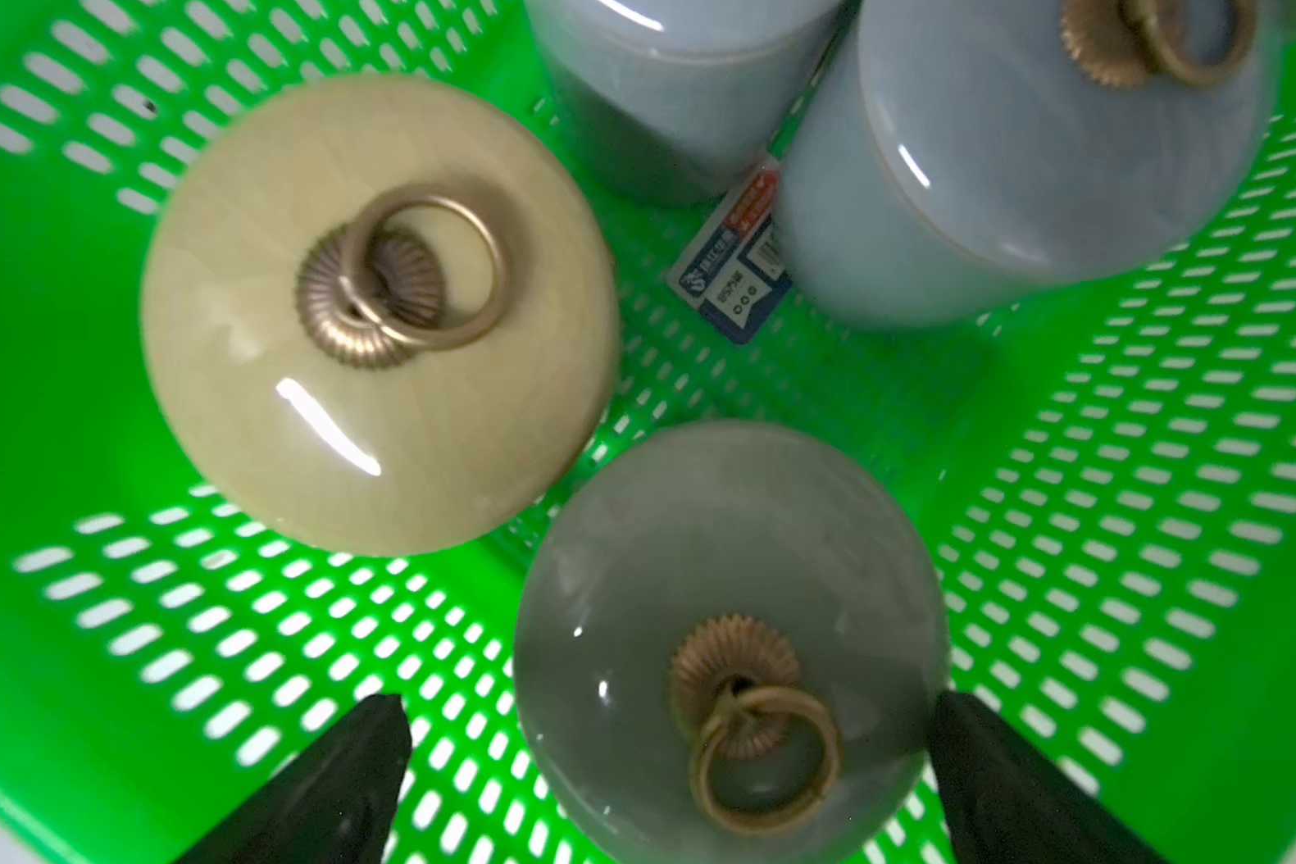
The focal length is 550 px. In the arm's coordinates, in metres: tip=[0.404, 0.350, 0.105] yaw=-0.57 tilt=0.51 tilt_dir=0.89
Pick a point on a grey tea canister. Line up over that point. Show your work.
Grey tea canister: pixel (726, 594)
Going straight down, the gripper lands at: (666, 722)
Error right in the picture ≈ 0.009 m
Error up in the picture ≈ 0.023 m
Picture right, in the arm's axes = (cos(yaw), sin(yaw)) = (cos(-0.57), sin(-0.57)) = (0.842, -0.540)
Picture up, in the arm's axes = (-sin(yaw), cos(yaw)) = (0.540, 0.842)
Move = error right × picture right + error up × picture up = 0.009 × (0.842, -0.540) + 0.023 × (0.540, 0.842) = (0.020, 0.015) m
Target = tip + move = (0.404, 0.350) + (0.020, 0.015) = (0.424, 0.365) m
Length of the move = √(0.020² + 0.015²) = 0.025 m
Lined up before moving (within 0.02 m)? 0.025 ≥ 0.02, so no
